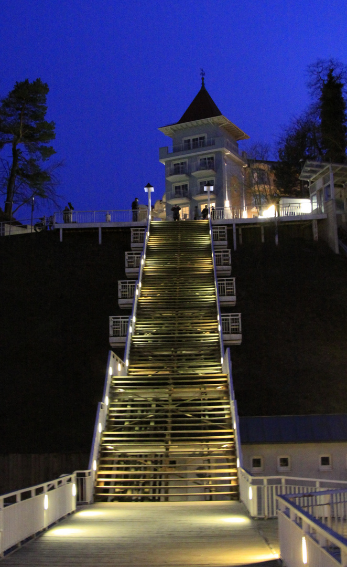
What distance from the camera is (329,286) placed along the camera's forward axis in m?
33.4

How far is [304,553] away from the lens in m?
6.60

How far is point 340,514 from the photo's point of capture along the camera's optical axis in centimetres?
1066

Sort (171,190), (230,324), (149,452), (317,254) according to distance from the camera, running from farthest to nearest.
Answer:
(171,190), (317,254), (230,324), (149,452)

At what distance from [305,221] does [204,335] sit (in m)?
19.8

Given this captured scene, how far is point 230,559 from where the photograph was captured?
8141 millimetres

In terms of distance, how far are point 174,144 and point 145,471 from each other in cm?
4583

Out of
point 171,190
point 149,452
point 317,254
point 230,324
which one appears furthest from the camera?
point 171,190

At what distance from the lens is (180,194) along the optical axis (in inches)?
2153

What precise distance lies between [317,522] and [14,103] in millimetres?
46697

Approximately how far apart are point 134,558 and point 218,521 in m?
2.95

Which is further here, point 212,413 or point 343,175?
point 343,175

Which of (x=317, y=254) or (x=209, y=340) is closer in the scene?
(x=209, y=340)

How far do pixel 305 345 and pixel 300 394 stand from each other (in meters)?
3.34

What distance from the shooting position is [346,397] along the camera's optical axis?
2581 cm

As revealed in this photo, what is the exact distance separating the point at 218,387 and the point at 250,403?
30.7ft

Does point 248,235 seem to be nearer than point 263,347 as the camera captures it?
No

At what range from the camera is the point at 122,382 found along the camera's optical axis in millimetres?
17000

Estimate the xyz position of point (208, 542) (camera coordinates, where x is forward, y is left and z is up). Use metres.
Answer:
(9.27, -0.49, -3.56)

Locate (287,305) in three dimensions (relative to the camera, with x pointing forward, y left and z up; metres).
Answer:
(31.98, -5.42, -1.03)

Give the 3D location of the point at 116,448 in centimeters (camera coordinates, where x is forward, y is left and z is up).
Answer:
(1466, 125, -358)

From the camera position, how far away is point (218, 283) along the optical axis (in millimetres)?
28547

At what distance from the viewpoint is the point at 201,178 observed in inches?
2142
